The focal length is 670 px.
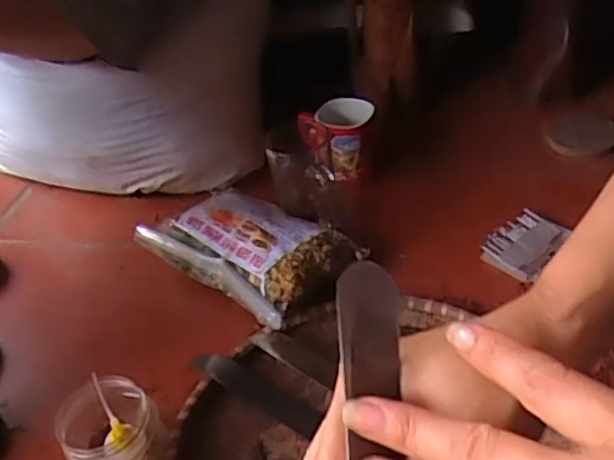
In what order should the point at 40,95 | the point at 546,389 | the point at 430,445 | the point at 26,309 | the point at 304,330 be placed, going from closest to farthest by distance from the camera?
the point at 546,389, the point at 430,445, the point at 304,330, the point at 26,309, the point at 40,95

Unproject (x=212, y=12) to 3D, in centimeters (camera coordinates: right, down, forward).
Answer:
(-12.4, -28.6, 88.9)

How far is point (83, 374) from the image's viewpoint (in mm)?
694

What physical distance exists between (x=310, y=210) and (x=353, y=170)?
10.5cm

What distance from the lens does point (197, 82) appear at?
852 mm

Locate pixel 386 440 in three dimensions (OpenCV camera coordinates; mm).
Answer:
(27, 72, 230)

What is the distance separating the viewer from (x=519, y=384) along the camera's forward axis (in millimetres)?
209

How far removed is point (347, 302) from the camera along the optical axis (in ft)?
0.792

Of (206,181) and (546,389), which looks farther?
(206,181)

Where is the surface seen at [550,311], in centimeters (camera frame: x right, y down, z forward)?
(9.4, 3.2, 25.3)

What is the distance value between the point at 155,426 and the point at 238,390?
82mm

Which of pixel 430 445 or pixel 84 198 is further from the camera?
pixel 84 198

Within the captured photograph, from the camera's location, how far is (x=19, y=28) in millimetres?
725

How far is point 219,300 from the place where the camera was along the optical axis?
29.71 inches

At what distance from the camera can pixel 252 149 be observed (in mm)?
896

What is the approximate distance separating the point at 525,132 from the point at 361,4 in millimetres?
293

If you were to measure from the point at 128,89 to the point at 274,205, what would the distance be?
0.789ft

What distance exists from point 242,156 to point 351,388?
2.221ft

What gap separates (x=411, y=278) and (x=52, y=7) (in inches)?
18.58

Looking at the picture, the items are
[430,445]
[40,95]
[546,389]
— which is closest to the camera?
[546,389]

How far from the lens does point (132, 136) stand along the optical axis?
0.866 m

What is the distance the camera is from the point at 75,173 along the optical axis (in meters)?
0.923

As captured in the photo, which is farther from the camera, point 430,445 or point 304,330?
point 304,330
